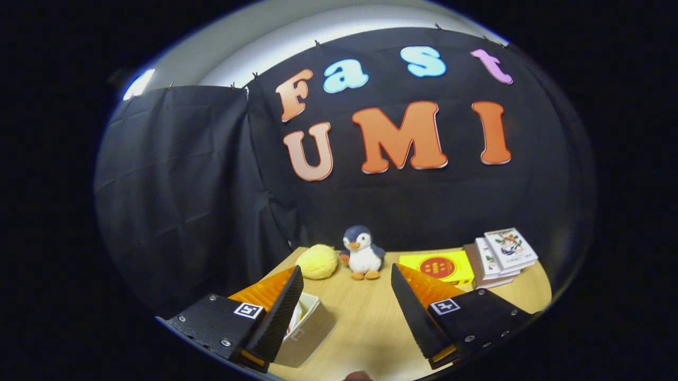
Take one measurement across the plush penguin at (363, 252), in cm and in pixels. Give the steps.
Real span ~ 12.6 cm
Edge pixels: (348, 255), (382, 249)
Apparent span = sqrt((382 - 348)**2 + (255 - 249)**2) = 35 px
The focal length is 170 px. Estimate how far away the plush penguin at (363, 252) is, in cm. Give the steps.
Distance from the camera = focal length * real span / apparent span = 170 * 12.6 / 35 = 61.2 cm
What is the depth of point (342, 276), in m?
0.61
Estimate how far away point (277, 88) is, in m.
0.87
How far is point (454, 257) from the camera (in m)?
0.51
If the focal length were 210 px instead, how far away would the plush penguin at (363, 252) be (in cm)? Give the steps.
Distance from the camera = focal length * real span / apparent span = 210 * 12.6 / 35 = 75.6 cm
